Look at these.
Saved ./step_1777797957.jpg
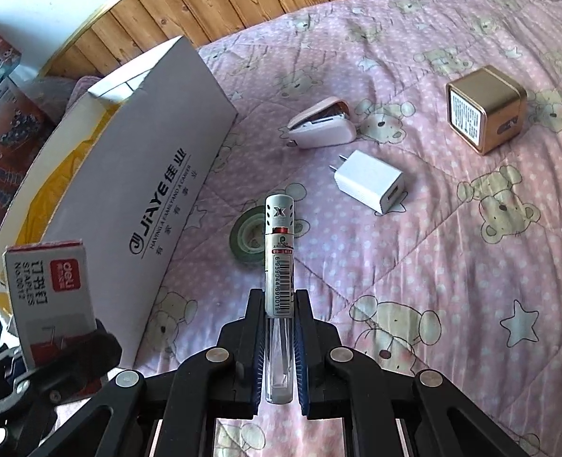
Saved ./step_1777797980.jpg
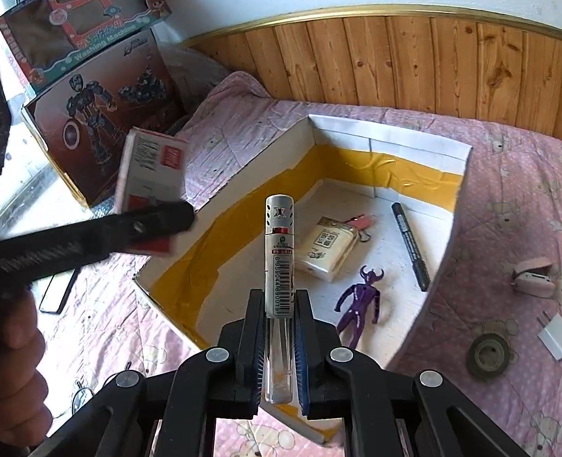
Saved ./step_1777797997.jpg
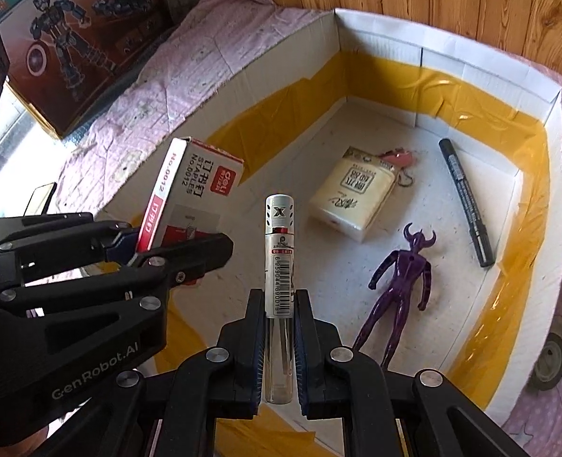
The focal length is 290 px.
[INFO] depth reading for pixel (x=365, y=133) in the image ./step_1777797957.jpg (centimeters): 24
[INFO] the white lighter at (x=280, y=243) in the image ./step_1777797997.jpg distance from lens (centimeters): 11
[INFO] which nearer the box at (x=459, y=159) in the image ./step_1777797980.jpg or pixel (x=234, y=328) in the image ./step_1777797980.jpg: pixel (x=234, y=328) in the image ./step_1777797980.jpg
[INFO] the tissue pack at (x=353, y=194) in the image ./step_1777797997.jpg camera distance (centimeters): 23
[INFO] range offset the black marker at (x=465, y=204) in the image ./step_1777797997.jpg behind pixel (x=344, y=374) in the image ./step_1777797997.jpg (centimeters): 15
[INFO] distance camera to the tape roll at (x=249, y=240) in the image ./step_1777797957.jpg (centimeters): 22
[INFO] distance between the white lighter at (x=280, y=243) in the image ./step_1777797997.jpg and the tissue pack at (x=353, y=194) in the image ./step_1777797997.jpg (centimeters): 14
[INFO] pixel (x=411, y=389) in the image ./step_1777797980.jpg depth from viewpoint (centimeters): 7
